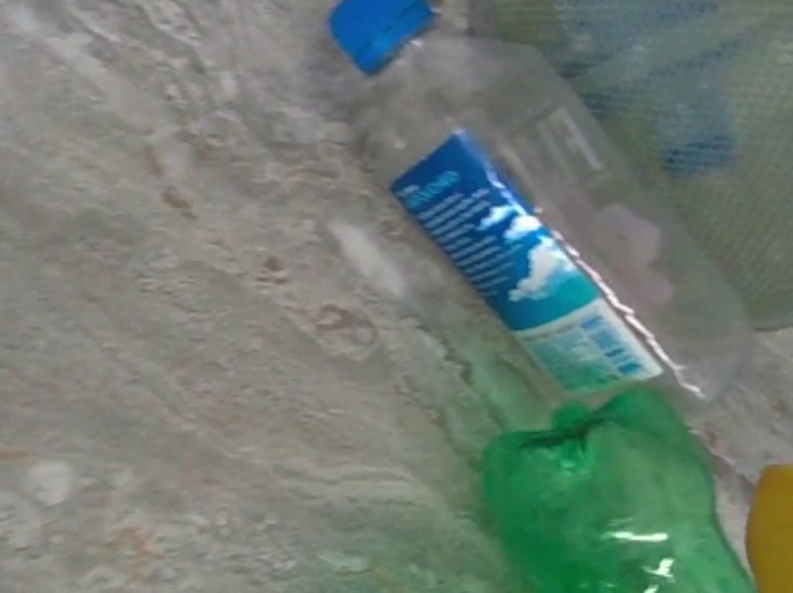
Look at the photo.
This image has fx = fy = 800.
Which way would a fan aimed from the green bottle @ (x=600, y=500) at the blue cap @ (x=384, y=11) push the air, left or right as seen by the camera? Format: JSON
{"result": "left"}
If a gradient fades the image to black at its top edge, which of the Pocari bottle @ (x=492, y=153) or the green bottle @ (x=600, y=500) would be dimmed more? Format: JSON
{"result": "the Pocari bottle"}
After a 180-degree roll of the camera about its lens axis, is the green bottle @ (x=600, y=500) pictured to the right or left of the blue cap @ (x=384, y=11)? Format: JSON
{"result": "left"}
